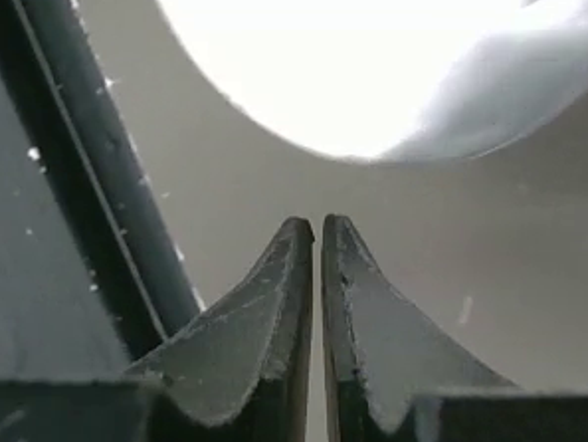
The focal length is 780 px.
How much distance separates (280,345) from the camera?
90 millimetres

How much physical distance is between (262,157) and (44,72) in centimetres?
9.3

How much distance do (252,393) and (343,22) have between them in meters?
0.064

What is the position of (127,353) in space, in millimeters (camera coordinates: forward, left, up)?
(297, 61, -48)

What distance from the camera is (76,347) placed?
30.4 cm

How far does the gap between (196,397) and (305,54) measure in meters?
0.067

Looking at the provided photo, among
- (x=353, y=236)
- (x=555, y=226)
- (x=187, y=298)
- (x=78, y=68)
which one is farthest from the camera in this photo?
(x=187, y=298)

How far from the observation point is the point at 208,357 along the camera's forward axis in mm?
86

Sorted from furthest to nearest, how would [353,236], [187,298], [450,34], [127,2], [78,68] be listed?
[187,298] > [78,68] > [127,2] > [353,236] > [450,34]

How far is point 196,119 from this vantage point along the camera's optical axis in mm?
230

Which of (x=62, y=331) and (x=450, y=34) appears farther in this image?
(x=62, y=331)

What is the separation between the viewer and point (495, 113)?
11.3 cm

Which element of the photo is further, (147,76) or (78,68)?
(78,68)

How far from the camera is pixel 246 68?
0.430 feet

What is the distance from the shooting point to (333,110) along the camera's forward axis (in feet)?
0.416

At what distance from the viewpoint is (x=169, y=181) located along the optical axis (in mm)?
247

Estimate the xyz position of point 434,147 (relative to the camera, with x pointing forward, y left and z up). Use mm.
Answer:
(122, -22, 12)

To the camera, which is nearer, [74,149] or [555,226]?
[555,226]

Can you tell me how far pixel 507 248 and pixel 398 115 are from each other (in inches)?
3.77

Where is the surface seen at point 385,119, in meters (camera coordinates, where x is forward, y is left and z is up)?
(0.123, -0.015, 0.016)

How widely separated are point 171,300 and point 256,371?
0.218 meters

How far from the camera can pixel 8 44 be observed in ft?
0.849

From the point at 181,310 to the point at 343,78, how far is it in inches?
7.37
